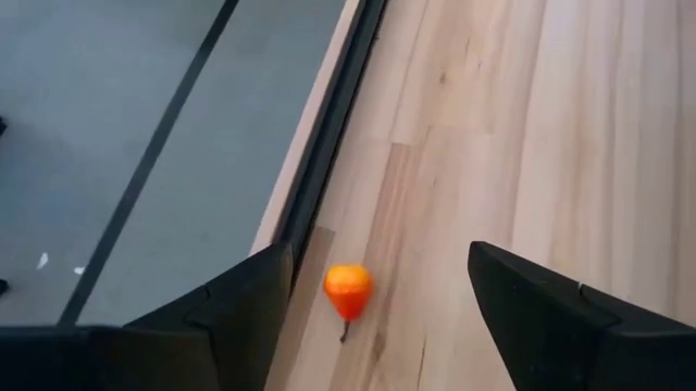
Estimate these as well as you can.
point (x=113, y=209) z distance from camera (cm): 130.9
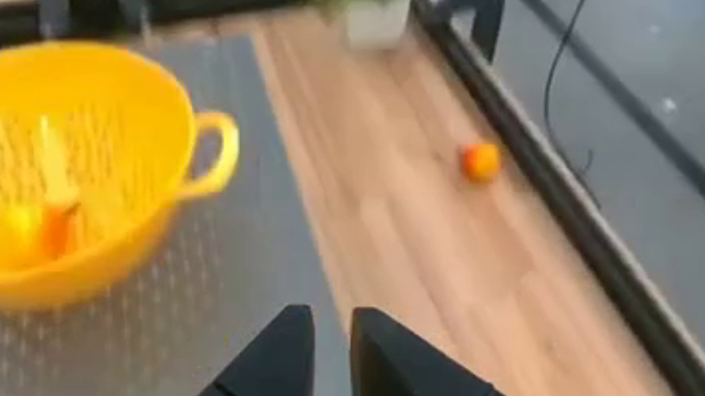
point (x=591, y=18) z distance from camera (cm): 241.3
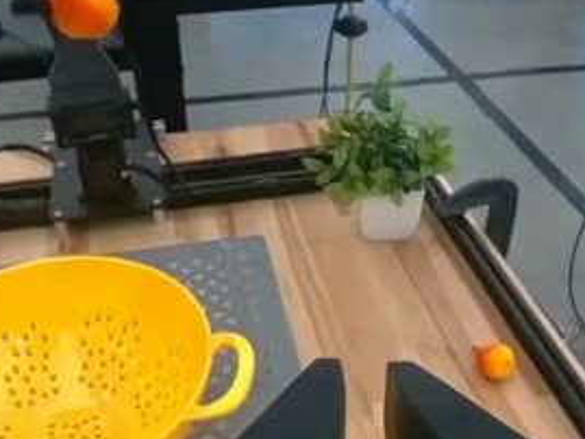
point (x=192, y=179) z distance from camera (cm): 86.3
